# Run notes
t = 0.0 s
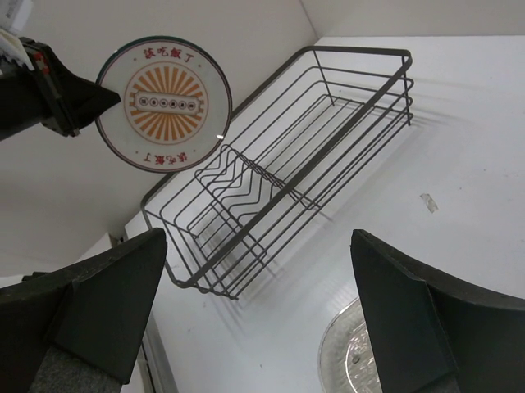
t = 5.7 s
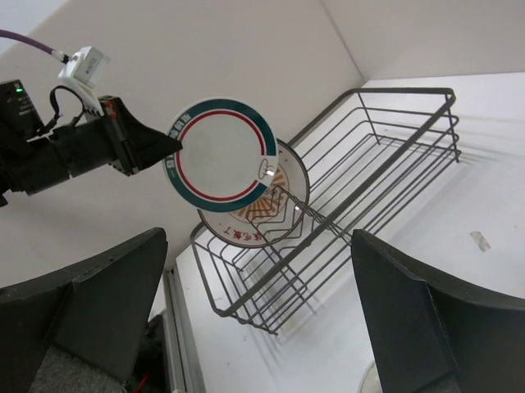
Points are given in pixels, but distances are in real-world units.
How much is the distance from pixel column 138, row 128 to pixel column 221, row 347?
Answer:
roughly 34.4 centimeters
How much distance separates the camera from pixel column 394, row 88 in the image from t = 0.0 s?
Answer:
roughly 54.9 centimeters
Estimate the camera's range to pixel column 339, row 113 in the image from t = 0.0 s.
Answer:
roughly 59.0 centimeters
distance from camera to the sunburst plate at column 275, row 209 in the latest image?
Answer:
roughly 55.4 centimeters
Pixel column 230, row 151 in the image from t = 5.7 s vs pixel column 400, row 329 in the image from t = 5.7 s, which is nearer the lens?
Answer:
pixel column 400, row 329 in the image from t = 5.7 s
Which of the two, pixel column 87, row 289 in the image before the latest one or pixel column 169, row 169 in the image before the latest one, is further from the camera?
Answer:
pixel column 169, row 169 in the image before the latest one
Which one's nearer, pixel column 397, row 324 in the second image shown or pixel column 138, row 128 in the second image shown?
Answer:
pixel column 397, row 324 in the second image shown
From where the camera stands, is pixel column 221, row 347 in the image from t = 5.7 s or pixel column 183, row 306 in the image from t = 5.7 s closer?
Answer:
pixel column 221, row 347 in the image from t = 5.7 s
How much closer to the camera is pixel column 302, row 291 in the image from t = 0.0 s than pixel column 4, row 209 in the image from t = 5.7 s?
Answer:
26.7 centimeters
